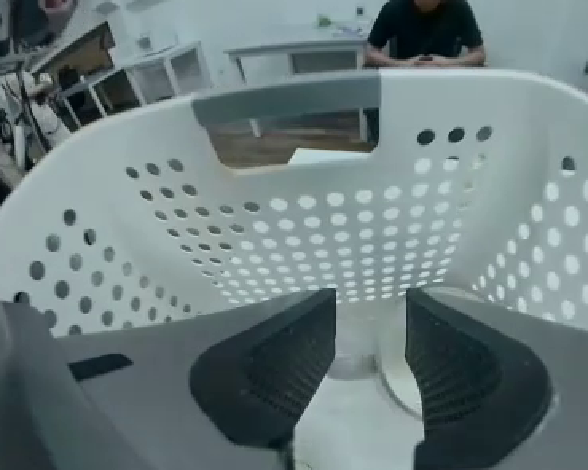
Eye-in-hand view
distance camera the white perforated plastic basket located at column 333, row 196 It's about 12.4 cm away.
Find the distance between the spot at column 359, row 15 and the camera. Approximately 152.3 cm.
Of the spot at column 244, row 61 and the spot at column 228, row 219, is the latter farther from the camera? No
At what distance from the camera does the spot at column 225, row 15 appear? It's roughly 197.6 cm from the lens.
Measure the white perforated plastic basket located at column 333, row 196 to the spot at column 359, row 15, straight line. approx 240.4 cm
Less than 20 cm from the camera: is that where the spot at column 198, row 105 is? Yes
Guess how far the spot at column 198, row 115 is from the lens. Around 9.9 cm.
Estimate, in the real 3D scene, the distance from the spot at column 198, row 115 to the spot at column 228, row 219. Looks like 6.4 cm.
